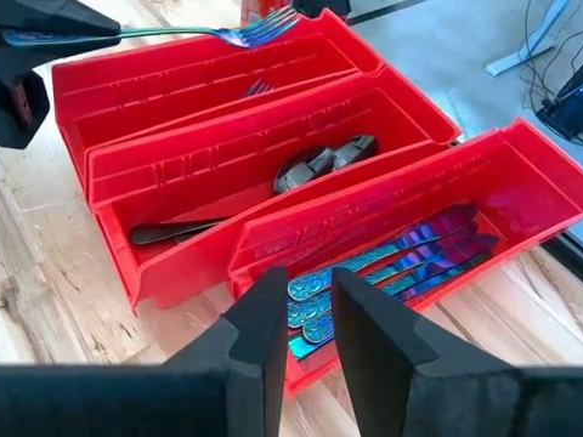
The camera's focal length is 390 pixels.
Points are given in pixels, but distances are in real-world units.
* **Distance (the spot at column 473, row 45, the spot at column 164, row 105):** 263 centimetres
* **farther from viewpoint the spot at column 73, row 39 vs the spot at column 164, row 105:** the spot at column 164, row 105
* **farthest of the spot at column 473, row 45 and the spot at column 270, row 296:** the spot at column 473, row 45
